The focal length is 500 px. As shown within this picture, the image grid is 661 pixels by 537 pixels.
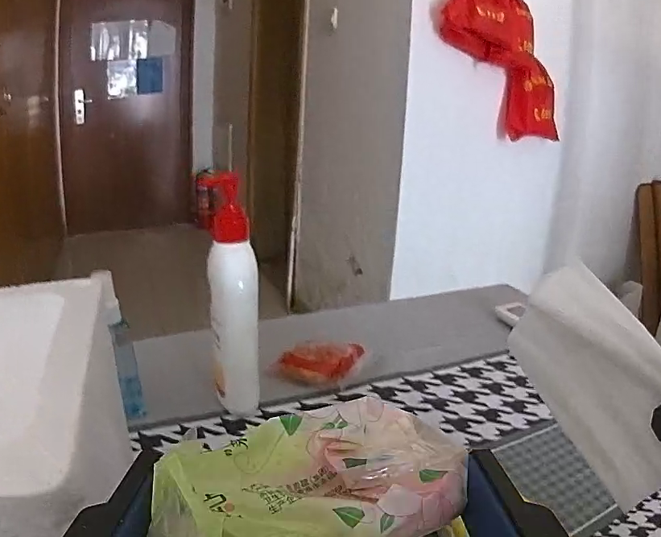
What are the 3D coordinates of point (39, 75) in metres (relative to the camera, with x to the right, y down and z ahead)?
(-1.688, -1.198, 2.417)

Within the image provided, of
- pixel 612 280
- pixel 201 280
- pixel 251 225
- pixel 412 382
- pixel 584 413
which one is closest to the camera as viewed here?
pixel 584 413

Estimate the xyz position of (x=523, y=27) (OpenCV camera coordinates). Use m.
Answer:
(0.595, -0.758, 1.327)

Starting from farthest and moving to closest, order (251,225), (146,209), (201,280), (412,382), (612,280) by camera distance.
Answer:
(146,209)
(251,225)
(201,280)
(612,280)
(412,382)

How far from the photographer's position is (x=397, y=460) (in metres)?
0.109

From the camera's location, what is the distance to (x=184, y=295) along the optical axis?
2.503 meters

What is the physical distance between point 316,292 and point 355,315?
155.1 centimetres

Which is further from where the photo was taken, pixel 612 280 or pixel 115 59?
pixel 115 59

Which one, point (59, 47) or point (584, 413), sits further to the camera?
point (59, 47)

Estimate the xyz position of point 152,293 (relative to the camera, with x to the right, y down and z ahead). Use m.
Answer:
(-0.938, 0.119, 2.502)

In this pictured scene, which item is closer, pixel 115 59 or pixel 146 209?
pixel 115 59

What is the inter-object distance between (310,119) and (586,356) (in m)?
1.965

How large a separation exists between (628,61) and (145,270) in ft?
9.121

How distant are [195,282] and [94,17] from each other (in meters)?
2.234

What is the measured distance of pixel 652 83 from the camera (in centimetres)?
183.6

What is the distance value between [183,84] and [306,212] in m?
2.039

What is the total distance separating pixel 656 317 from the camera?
2.044 metres

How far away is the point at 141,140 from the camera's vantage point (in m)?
3.504

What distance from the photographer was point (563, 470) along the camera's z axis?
1.151 ft

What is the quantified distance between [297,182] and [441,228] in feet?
2.731

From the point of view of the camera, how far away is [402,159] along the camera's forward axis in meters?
1.456

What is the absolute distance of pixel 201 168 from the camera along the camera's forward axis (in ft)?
12.399

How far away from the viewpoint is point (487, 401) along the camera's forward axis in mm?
446
